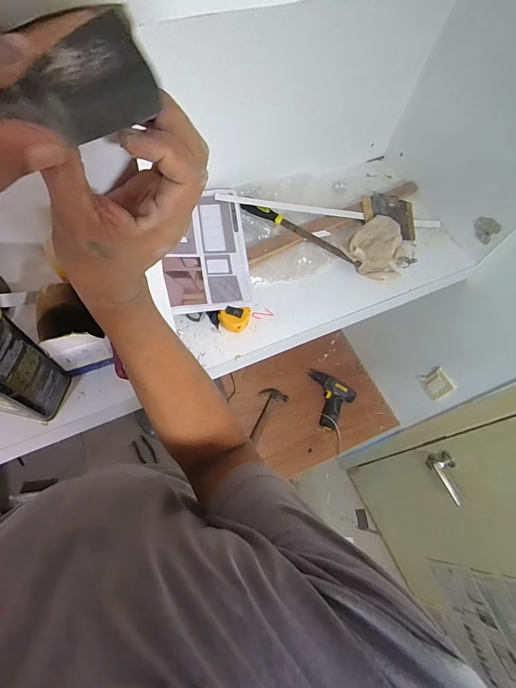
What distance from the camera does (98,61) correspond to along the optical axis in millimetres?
134

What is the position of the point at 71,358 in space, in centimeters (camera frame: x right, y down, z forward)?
(-31.1, 2.3, 58.2)

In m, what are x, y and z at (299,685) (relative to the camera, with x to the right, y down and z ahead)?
(0.019, 0.163, 0.188)

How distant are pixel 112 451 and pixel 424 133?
1.357 m

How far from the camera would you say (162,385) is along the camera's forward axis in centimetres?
32.3

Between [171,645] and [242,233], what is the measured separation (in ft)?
2.271

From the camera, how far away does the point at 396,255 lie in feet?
2.614

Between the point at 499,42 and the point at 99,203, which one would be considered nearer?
the point at 99,203

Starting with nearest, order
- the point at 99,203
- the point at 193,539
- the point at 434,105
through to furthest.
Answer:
the point at 99,203
the point at 193,539
the point at 434,105

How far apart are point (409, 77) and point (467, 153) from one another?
0.208 m

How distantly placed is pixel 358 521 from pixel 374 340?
125.7 centimetres

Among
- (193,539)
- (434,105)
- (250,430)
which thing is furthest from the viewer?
(250,430)

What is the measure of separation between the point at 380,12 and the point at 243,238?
53.3 cm

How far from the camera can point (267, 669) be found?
191mm

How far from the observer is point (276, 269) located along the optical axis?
2.512 ft

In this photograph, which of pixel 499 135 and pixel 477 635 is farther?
pixel 477 635

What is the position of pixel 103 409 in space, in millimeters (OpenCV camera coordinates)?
(-293, 122, 675)

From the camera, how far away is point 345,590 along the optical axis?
0.235 meters

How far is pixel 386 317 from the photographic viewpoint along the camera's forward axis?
1316 millimetres

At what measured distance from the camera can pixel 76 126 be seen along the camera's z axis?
140 millimetres

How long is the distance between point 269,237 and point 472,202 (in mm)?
438

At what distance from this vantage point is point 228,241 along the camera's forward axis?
0.754 m
